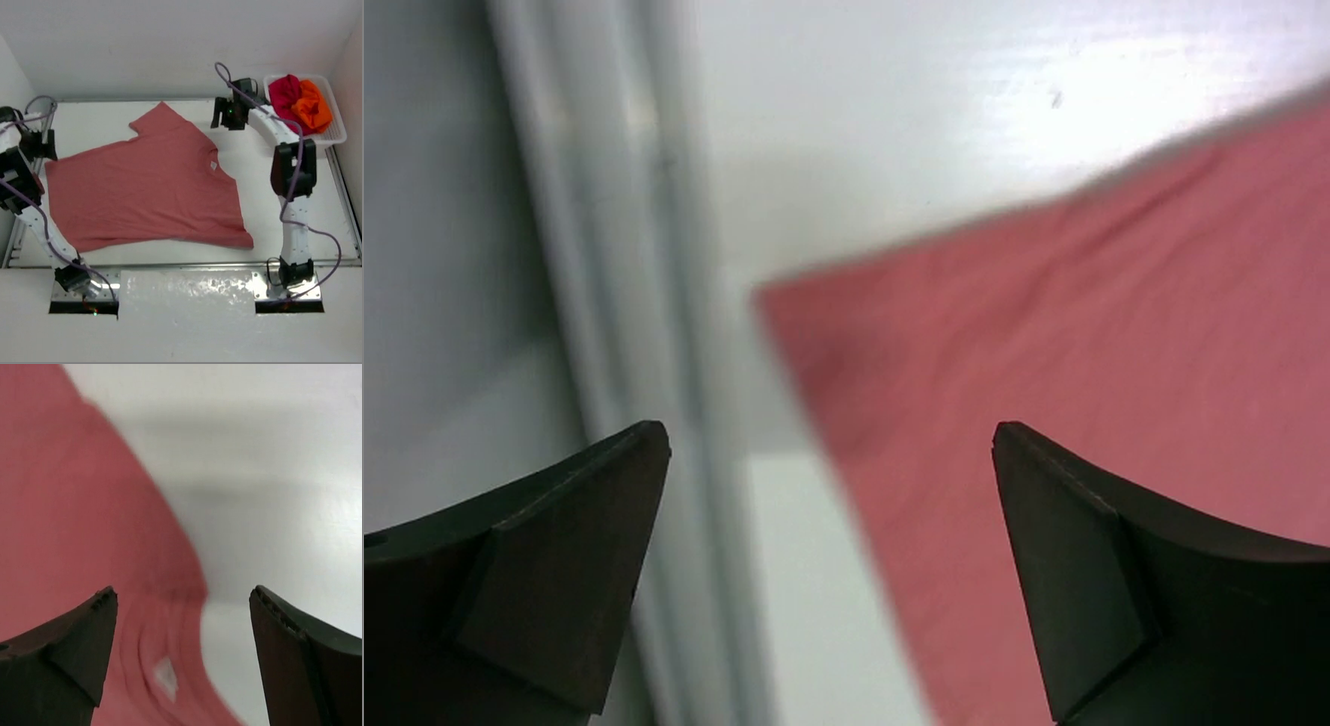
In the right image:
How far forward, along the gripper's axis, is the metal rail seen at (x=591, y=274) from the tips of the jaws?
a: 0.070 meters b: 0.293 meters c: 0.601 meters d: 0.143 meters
a: 0.070 meters
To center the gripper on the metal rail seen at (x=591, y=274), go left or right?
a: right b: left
b: left
